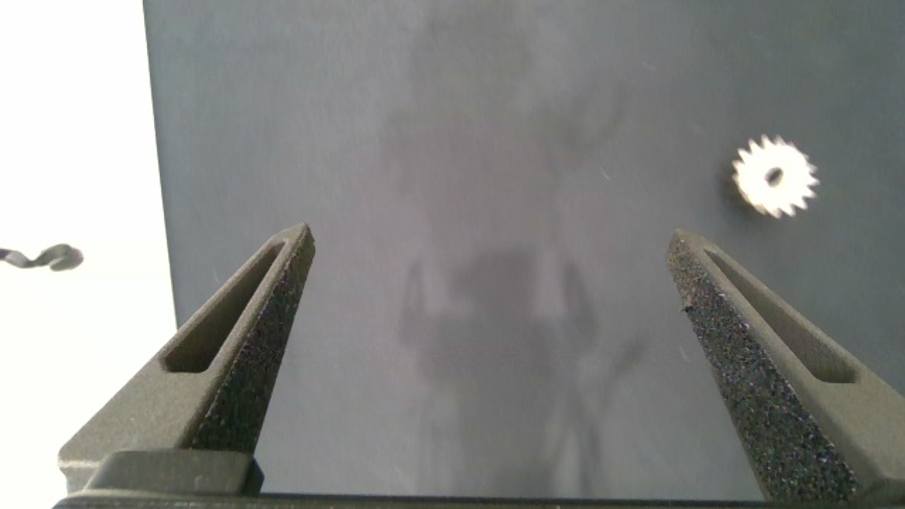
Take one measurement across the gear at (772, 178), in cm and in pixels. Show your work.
Actual size ≈ 4.2 cm
Edge pixels: (752, 204), (796, 149)
Size in the image = √((796 − 752)² + (204 − 149)²) = 70 px
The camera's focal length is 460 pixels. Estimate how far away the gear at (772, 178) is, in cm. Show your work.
Distance from the camera = focal length × actual size / size in the image = 460 × 4.2 / 70 = 27.6 cm
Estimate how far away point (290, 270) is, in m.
0.11
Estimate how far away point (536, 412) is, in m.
0.32
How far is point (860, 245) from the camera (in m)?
0.30
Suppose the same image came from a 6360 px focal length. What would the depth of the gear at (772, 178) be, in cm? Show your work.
Distance from the camera = focal length × actual size / size in the image = 6360 × 4.2 / 70 = 381.6 cm
